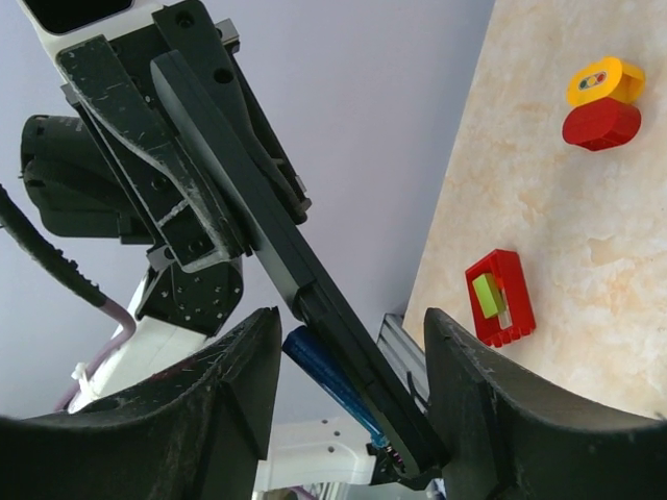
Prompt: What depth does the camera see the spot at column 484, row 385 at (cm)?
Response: 8

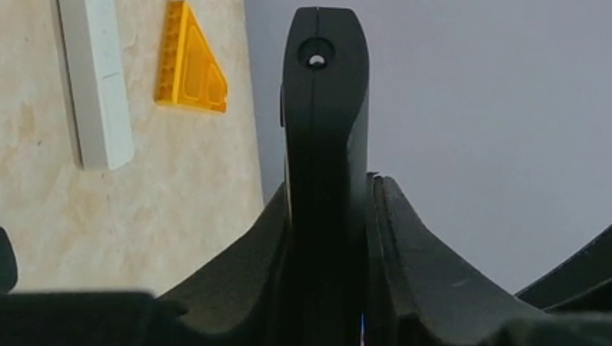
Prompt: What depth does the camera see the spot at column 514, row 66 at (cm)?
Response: 75

